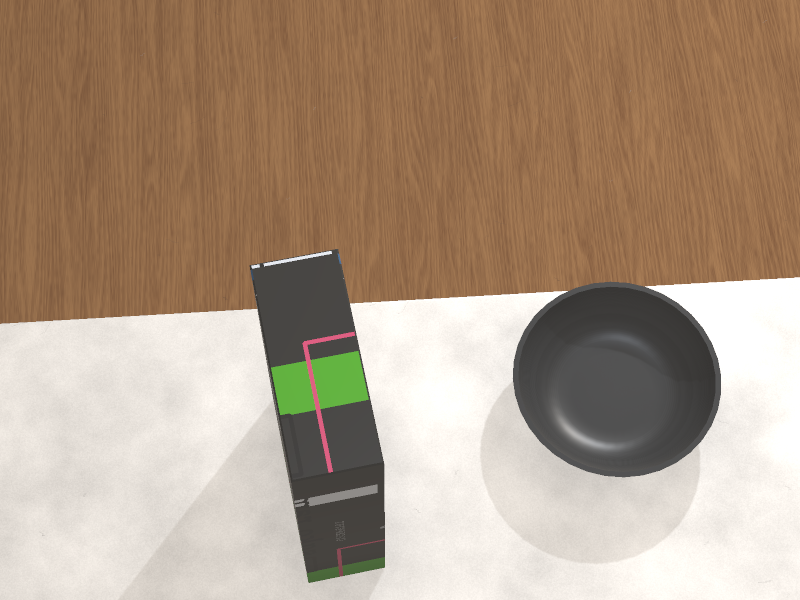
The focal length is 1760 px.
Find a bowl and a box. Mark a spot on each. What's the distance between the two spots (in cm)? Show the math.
Bowl: pixel (617, 379), depth: about 95.5 cm
Box: pixel (323, 413), depth: about 76.3 cm
Gap in the image plane: about 15.1 cm
Depth gap = 95.5 - 76.3 = 19.2 cm
Total distance = sqrt(gap in the image plane^2 + depth gap^2) = sqrt(15.1^2 + 19.2^2) = 24.4 cm
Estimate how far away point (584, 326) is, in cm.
96.2
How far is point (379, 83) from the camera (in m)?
1.985
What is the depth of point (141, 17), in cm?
201.7
